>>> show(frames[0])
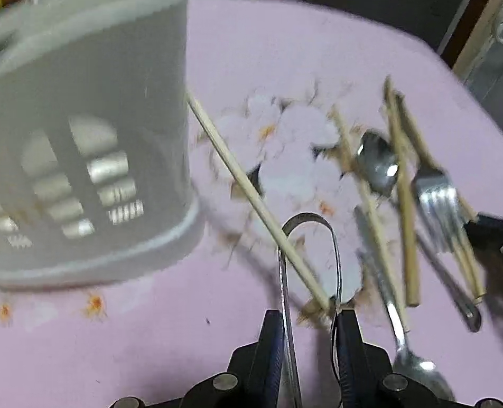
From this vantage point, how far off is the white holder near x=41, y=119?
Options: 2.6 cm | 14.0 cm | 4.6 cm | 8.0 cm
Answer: 8.0 cm
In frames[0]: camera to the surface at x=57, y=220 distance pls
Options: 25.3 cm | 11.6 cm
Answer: 11.6 cm
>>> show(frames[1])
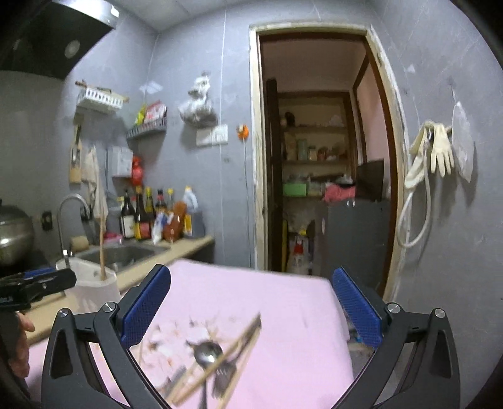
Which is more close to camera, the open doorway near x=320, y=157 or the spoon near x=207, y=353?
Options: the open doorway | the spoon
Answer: the spoon
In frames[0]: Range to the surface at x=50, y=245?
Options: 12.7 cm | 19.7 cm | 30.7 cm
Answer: 12.7 cm
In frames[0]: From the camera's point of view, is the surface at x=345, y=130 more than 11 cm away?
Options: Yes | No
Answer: Yes
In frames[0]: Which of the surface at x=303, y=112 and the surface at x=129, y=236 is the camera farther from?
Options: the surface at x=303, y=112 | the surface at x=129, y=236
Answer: the surface at x=303, y=112
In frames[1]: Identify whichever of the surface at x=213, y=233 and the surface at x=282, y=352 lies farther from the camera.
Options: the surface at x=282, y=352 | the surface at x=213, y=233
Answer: the surface at x=213, y=233
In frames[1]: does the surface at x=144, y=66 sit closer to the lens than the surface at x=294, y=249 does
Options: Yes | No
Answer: Yes
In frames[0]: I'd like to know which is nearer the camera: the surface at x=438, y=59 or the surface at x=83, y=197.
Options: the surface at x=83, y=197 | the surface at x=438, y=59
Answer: the surface at x=83, y=197
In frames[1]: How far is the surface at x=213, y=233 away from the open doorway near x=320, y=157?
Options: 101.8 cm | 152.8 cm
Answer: 152.8 cm
